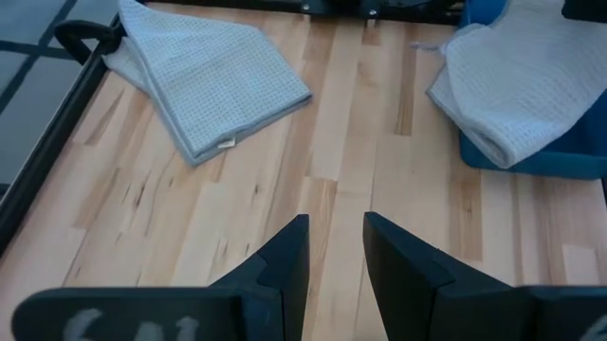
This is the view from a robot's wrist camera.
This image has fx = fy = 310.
How much more distant from the viewpoint is the spot at pixel (249, 15) than the spot at pixel (325, 99) in m?
Answer: 0.081
what is distance of the spot at pixel (148, 98) to the camera
(in m)
Answer: 0.474
How far into the scene is the spot at pixel (332, 128), counting from the camera in m?
Answer: 0.431
Could you estimate how far the spot at pixel (361, 80) is from the camera in m?
Answer: 0.462
The spot at pixel (99, 258) is how far from the camera in m?
Answer: 0.378
Would the spot at pixel (339, 118) be more than 0.21 m from the camera in this shot? Answer yes or no.
Answer: yes
How far do you reckon the spot at pixel (249, 15) is from the spot at pixel (361, 80) in m?
Answer: 0.236
